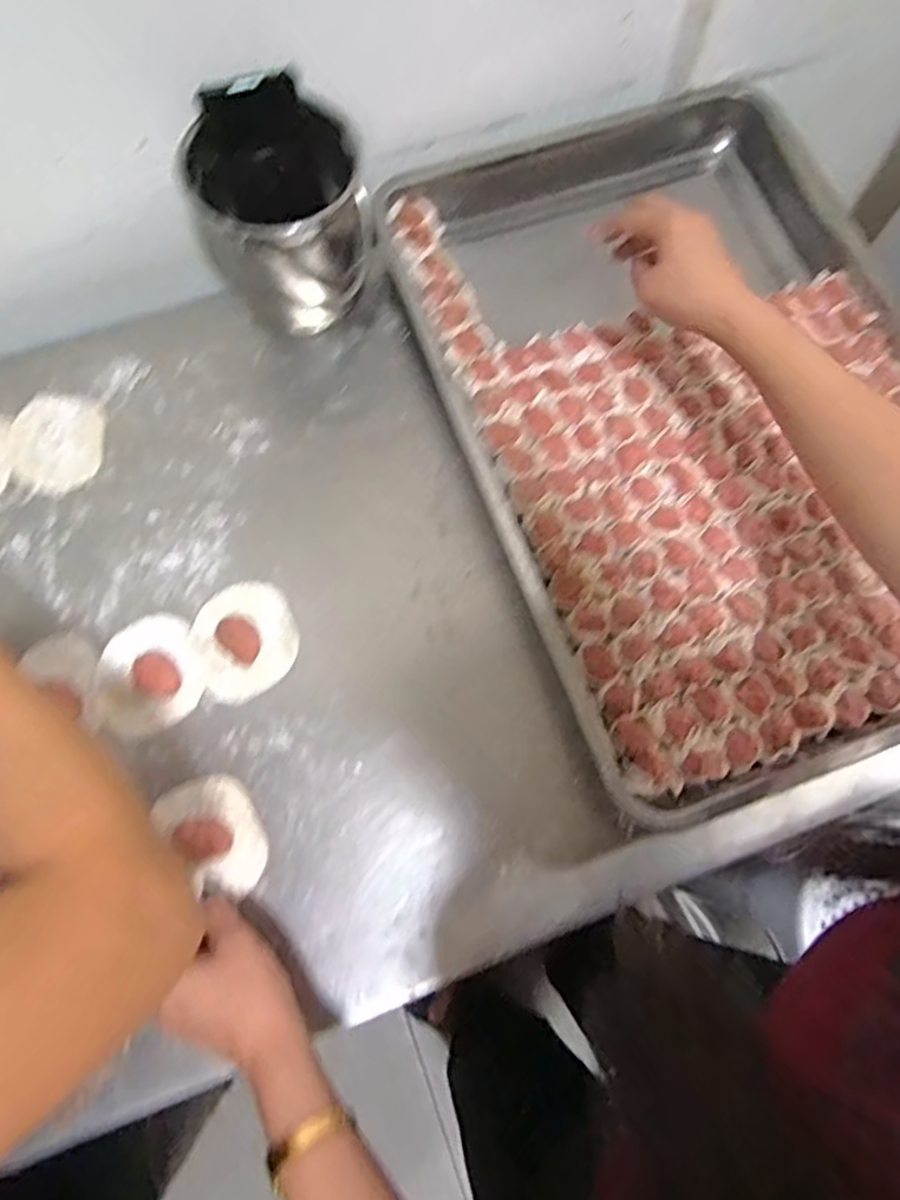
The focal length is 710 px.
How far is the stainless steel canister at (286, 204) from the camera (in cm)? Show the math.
Edge pixels: (236, 76), (314, 336)
Physical span ~ 22.5 cm
Span in pixels = sqrt((314 - 236)**2 + (336 - 76)**2) = 271 px
Depth = focal length * physical span / span in pixels = 710 * 22.5 / 271 = 58.9 cm
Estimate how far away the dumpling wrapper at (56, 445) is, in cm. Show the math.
Edge pixels: (54, 394), (54, 497)
Physical span ~ 8.7 cm
Span in pixels = 497 - 394 = 103 px
Depth = focal length * physical span / span in pixels = 710 * 8.7 / 103 = 60.0 cm
